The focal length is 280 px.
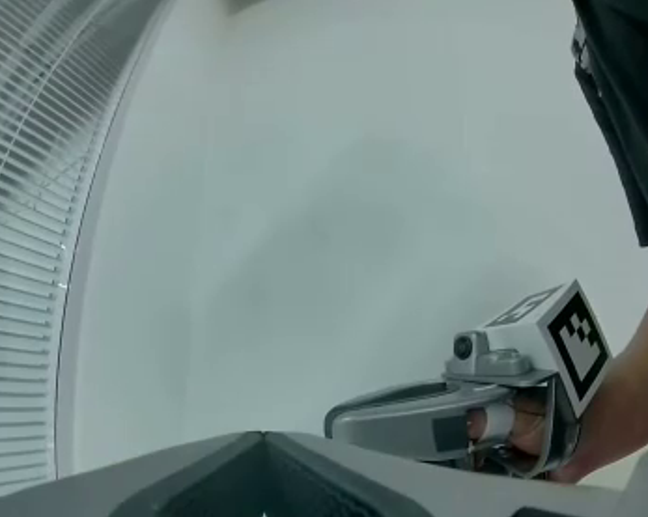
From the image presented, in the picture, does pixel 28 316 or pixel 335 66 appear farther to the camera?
pixel 335 66

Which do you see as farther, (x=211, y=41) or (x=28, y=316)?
(x=211, y=41)

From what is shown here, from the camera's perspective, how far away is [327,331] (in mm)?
539

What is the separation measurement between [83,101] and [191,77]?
1.505 feet

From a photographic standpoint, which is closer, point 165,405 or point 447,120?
point 165,405

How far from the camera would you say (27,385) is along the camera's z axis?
9.96 inches

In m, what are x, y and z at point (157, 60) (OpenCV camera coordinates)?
(-0.446, -0.591, 0.647)

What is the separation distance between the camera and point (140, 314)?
0.49 meters

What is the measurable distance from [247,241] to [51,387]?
49.9 centimetres

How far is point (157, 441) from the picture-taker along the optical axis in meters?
0.45

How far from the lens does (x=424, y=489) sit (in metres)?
0.06

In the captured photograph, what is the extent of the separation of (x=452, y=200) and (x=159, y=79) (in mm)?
811

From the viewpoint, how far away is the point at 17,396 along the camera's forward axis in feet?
0.77

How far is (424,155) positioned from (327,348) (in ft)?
1.55

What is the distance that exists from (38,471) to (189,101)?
0.99 metres

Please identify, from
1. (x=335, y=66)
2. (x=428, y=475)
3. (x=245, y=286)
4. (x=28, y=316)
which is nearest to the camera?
(x=428, y=475)

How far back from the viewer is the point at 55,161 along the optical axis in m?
0.36

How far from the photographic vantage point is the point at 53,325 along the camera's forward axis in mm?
323

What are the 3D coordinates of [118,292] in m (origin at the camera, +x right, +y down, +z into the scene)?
(-0.393, 0.057, 0.450)

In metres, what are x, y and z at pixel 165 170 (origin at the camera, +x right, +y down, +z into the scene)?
(-0.388, -0.232, 0.629)

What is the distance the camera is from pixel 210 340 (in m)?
0.59

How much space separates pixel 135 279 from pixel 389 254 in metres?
0.52

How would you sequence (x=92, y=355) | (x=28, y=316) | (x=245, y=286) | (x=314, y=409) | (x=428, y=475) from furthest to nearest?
(x=245, y=286) > (x=314, y=409) > (x=92, y=355) > (x=28, y=316) > (x=428, y=475)
